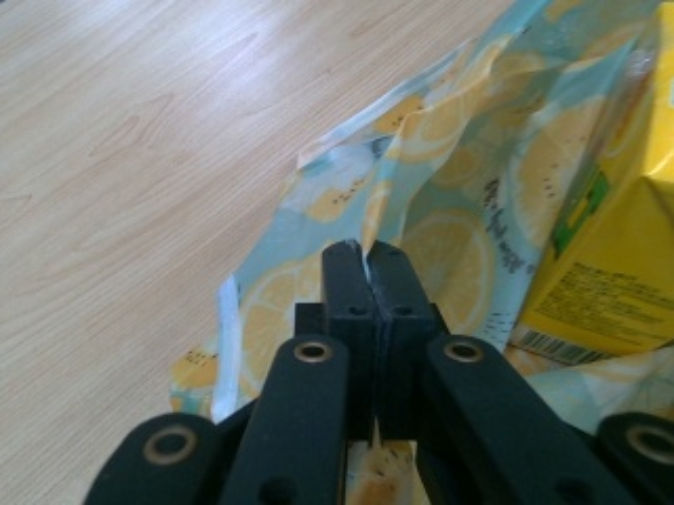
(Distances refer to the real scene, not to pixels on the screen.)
The spot at pixel (599,270) and the spot at pixel (668,142) are 1.5 in apart.
In this photo, of the spot at pixel (108,411) and the spot at pixel (599,270), the more distant one is the spot at pixel (108,411).
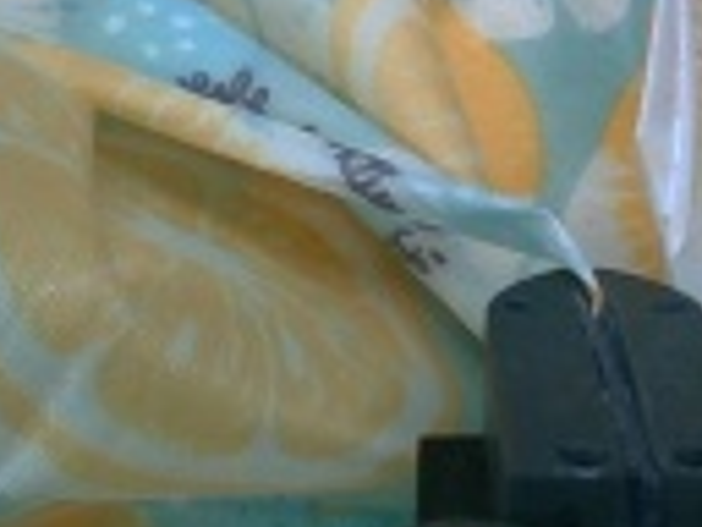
The spot at pixel (265,425) and the spot at pixel (309,277) are 0.6 in apart.
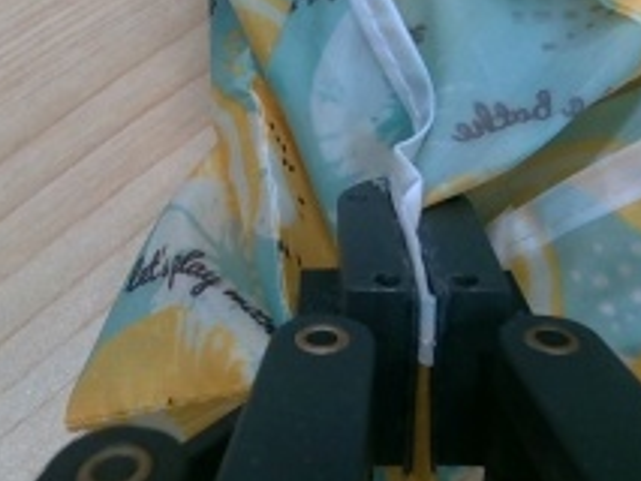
The spot at pixel (437,284) and the spot at pixel (341,136) are 1.3 in apart.
